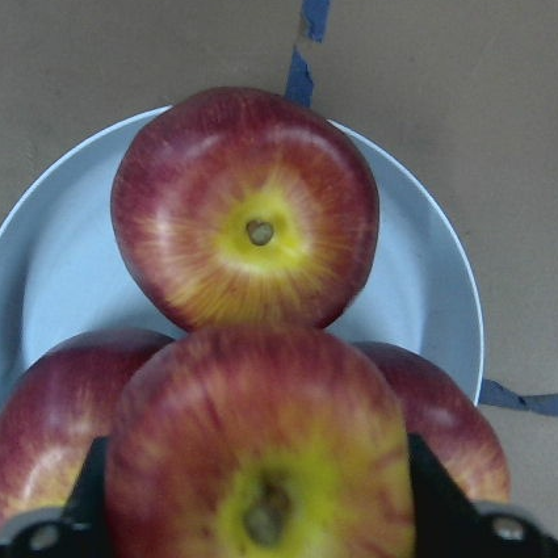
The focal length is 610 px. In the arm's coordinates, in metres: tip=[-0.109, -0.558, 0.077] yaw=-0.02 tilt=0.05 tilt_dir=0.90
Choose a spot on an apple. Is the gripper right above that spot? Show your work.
Apple: at (260, 466)
Spot straight below the gripper: (237, 380)
Gap right in the picture ≈ -0.003 m
Gap up in the picture ≈ 0.021 m, after correcting for the viewing angle (in raw pixels, the point is below the landing spot)
Picture right, in the arm's axes = (cos(yaw), sin(yaw)) = (cos(-0.02), sin(-0.02)) = (1.000, -0.020)
Picture up, in the arm's axes = (-sin(yaw), cos(yaw)) = (0.020, 1.000)
Move = gap right × picture right + gap up × picture up = -0.003 × (1.000, -0.020) + 0.021 × (0.020, 1.000) = (-0.003, 0.021) m
New position = tip + move = (-0.109, -0.558) + (-0.003, 0.021) = (-0.112, -0.537) m
Distance to move = √((-0.003)² + 0.021²) = 0.021 m
Lined up (within 0.02 m)? 0.021 ≥ 0.02, so no
